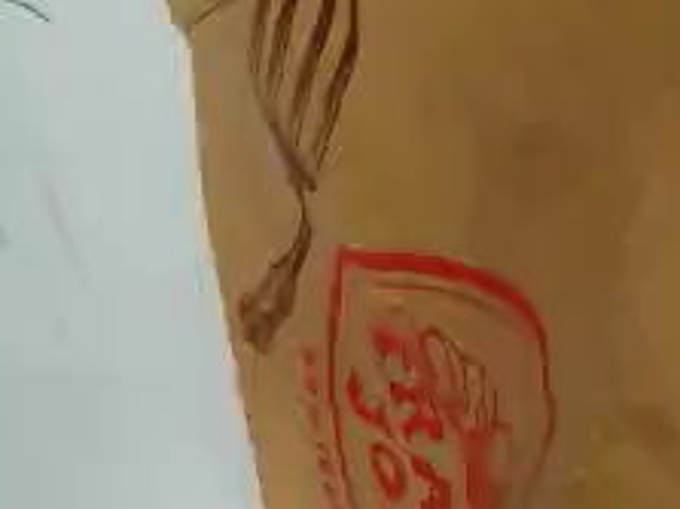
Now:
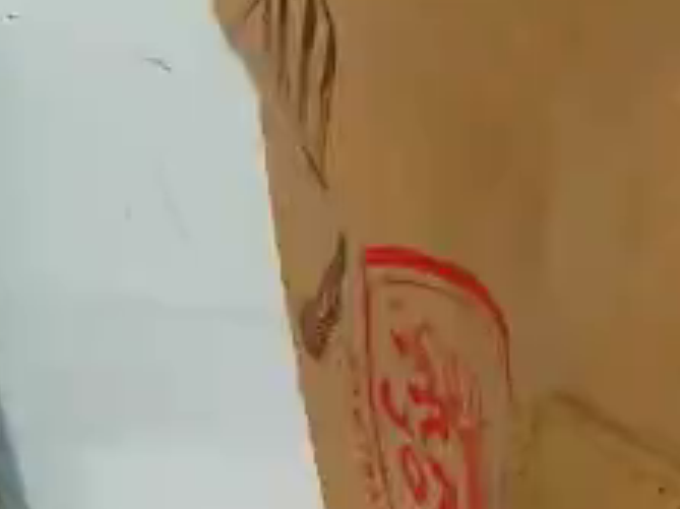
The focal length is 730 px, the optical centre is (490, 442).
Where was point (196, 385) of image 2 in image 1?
[109, 483]
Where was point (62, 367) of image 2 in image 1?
out of view
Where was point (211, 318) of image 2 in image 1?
[125, 391]
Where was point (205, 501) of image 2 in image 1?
out of view
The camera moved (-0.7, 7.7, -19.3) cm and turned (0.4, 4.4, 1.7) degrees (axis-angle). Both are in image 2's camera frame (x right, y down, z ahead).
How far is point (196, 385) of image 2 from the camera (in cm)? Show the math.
Same point in image 1: (109, 483)
Lens distortion: small
With the camera's turn undone = (109, 483) rotated by (-0.4, -4.4, -1.7) degrees = (36, 503)
Parallax in x = 36 - 196 = -160 px
Pixels from centre = 36 - 490 = -454 px
Depth = (focal length * move right - pixels from centre * move ahead) / parallax = (730 * (-0.7) - (-454) * (-19.3)) / (-160) = (-511 - 8762.2) / (-160) = -9273.2 / (-160) = 58.0 cm
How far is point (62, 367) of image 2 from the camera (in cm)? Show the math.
Same point in image 1: out of view, so can't triangulate
Depth by eye ~ 57.0 cm
